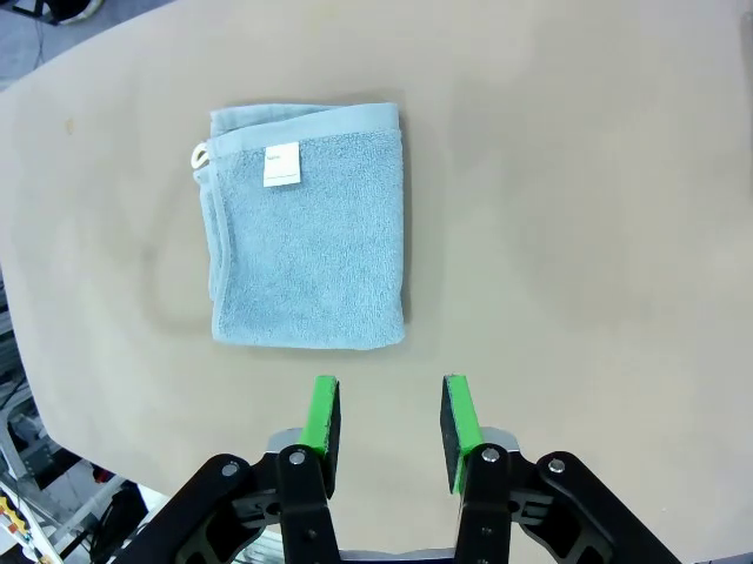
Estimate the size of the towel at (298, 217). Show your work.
Real size ~ 19.4 cm
Opposite edges: (298, 104), (300, 346)
Apparent size = sqrt((300 - 298)**2 + (346 - 104)**2) = 242 px
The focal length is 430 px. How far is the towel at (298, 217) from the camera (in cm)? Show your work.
Distance = focal length * real size / apparent size = 430 * 19.4 / 242 = 34.5 cm
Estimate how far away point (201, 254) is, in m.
0.37
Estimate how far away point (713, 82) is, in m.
0.22
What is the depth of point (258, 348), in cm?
38.6
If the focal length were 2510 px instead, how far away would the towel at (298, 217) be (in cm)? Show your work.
Distance = focal length * real size / apparent size = 2510 * 19.4 / 242 = 201.2 cm
